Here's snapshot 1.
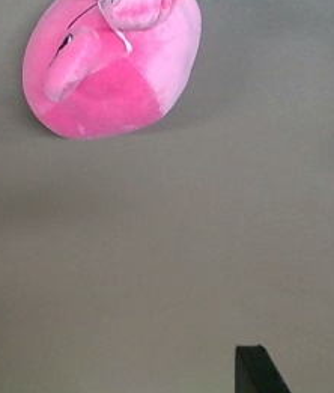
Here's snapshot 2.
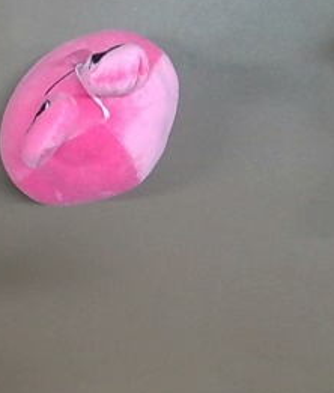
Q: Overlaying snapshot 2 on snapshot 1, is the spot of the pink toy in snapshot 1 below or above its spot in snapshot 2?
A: above
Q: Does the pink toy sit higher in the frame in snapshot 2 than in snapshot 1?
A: no
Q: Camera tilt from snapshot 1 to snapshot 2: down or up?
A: up
